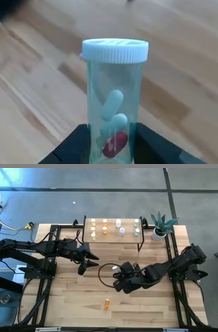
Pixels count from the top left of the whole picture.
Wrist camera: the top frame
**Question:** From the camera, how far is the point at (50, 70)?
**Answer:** Roughly 41.2 centimetres

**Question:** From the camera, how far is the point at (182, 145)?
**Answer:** Roughly 31.4 centimetres

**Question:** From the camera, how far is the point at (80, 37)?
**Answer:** Roughly 43.4 centimetres

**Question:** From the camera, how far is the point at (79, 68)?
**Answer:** Roughly 40.2 centimetres

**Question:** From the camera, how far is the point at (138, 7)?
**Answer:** Roughly 44.2 centimetres

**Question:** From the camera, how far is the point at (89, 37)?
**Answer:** Roughly 43.0 centimetres

